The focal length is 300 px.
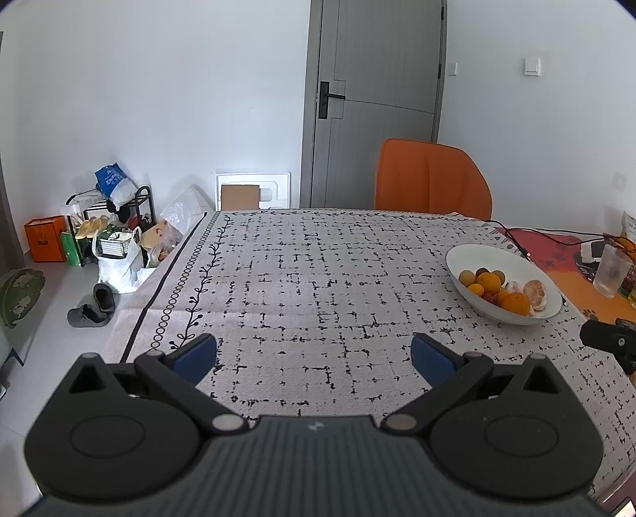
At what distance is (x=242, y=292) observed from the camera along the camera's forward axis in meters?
0.368

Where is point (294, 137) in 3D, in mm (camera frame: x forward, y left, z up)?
(1663, 128, 770)

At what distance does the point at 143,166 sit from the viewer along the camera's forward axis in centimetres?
160.9

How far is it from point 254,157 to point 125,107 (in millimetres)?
949

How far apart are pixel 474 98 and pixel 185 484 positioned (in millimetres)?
1784

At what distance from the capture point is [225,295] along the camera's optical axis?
36.1cm

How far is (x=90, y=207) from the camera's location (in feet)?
4.995

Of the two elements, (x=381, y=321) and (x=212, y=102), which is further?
(x=212, y=102)

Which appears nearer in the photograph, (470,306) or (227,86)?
(470,306)

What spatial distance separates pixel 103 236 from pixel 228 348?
1.638 metres

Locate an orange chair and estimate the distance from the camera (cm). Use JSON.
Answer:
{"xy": [431, 179], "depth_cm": 92.9}

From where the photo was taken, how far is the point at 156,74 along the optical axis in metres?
1.320

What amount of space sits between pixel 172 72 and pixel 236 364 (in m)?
1.820

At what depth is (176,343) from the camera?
28.8 cm

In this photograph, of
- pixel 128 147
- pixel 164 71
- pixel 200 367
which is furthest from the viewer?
pixel 128 147

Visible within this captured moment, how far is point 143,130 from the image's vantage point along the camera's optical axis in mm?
1487

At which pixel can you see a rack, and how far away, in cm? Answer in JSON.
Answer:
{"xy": [79, 248], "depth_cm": 160.0}

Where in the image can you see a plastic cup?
(610, 271)

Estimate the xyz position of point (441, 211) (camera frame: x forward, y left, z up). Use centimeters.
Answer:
(94.9, -43.4, 18.8)

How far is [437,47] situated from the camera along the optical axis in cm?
140.4
